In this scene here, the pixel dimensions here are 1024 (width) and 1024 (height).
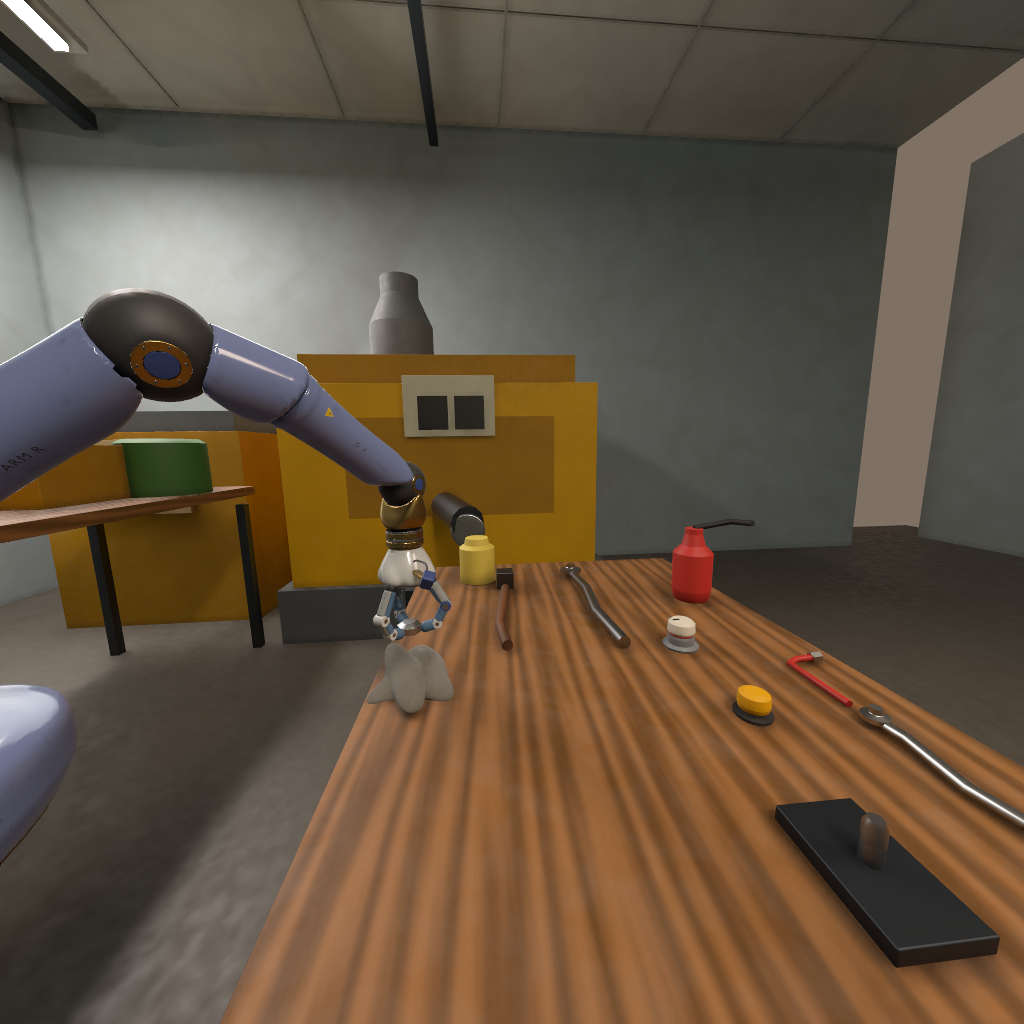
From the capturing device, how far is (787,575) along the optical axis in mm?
3673

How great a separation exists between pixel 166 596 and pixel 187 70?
410.7cm

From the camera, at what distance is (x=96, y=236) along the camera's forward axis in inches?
141.35

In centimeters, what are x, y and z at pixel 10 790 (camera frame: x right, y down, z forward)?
(-45.4, 25.2, 35.9)

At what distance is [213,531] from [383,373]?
166.8 centimetres

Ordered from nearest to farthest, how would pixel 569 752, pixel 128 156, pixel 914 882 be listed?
1. pixel 914 882
2. pixel 569 752
3. pixel 128 156

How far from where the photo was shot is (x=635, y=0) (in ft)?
8.845

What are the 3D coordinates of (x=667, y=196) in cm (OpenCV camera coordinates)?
(155.4, -315.3, 395.9)

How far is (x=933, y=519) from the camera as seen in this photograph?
16.193 feet

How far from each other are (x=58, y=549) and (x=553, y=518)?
11.068ft

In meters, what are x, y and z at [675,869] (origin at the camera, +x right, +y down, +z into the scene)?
(0.160, 0.350, 0.388)

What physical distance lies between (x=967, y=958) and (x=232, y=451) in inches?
133.25

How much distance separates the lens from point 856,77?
129.46 inches

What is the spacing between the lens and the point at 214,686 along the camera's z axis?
2.061 meters

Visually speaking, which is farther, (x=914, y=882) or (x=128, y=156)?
(x=128, y=156)

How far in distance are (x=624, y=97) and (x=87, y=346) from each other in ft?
15.898

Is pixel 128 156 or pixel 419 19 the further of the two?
pixel 128 156

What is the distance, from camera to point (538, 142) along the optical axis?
3786 millimetres

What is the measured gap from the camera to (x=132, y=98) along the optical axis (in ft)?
11.056

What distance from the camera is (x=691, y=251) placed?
159.78 inches

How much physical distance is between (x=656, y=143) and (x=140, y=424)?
5.092 meters

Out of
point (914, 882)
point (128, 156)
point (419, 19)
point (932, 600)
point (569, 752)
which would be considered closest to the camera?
point (914, 882)
